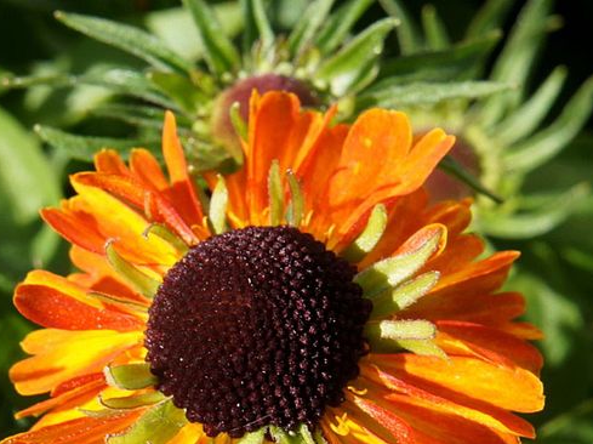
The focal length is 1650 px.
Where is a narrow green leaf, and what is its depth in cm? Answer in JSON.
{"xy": [429, 92], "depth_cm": 17.1}
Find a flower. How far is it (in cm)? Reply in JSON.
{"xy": [274, 369], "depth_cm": 14.7}
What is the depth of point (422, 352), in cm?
14.6
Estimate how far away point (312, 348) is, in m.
0.15
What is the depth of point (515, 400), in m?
0.14
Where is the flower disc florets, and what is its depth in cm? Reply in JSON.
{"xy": [257, 331], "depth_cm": 14.8}
